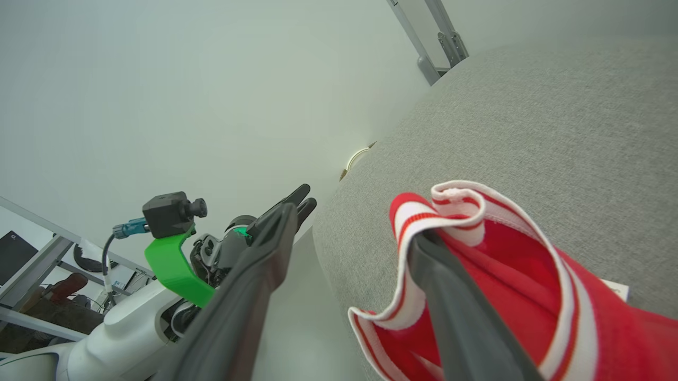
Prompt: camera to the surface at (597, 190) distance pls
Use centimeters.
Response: 22.8 cm.

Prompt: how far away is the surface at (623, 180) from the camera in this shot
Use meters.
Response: 0.217 m.

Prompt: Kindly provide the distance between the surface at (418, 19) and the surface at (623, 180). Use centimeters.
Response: 72.9 cm.

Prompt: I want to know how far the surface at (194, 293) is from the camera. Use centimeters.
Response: 23.6 cm.

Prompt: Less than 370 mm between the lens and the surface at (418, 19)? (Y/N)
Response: N.

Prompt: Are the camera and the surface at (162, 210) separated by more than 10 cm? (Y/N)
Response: Y.

